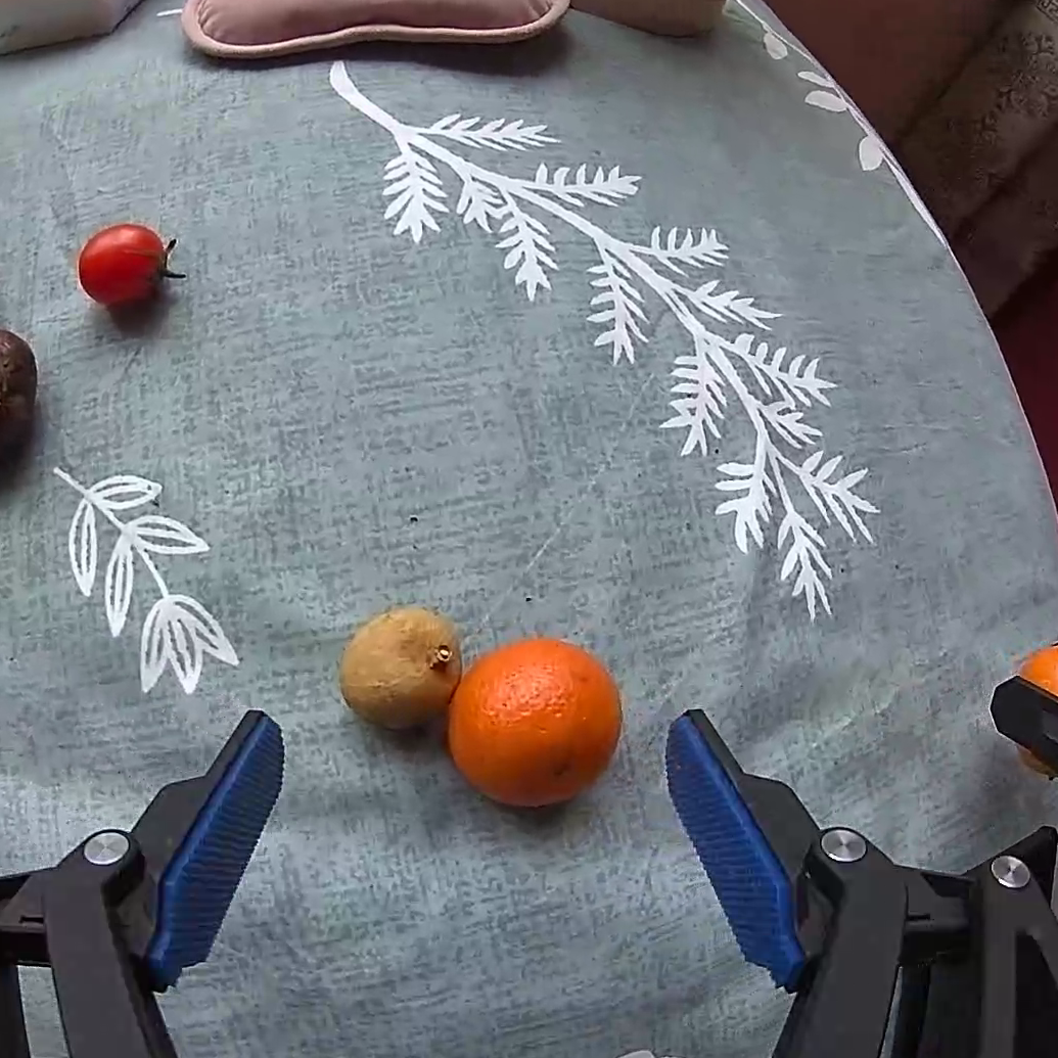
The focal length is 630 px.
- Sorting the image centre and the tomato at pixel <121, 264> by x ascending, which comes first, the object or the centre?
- the object
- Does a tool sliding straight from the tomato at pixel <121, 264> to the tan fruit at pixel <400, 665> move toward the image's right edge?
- yes
